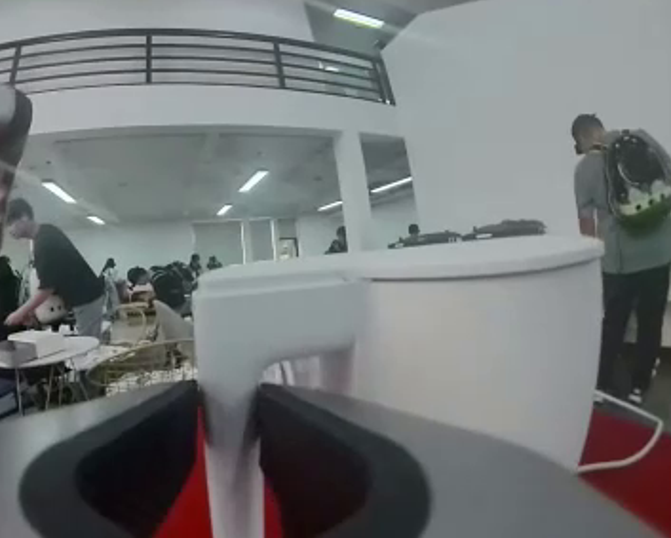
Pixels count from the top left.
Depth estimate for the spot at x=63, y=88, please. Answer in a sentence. It's roughly 5.2 feet from the lens.
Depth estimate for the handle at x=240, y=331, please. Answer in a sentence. It's roughly 0.3 feet from the lens.
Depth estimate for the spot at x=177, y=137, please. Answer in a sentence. It's roughly 8.4 feet from the lens.
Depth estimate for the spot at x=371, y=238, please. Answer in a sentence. It's roughly 10.6 feet from the lens.
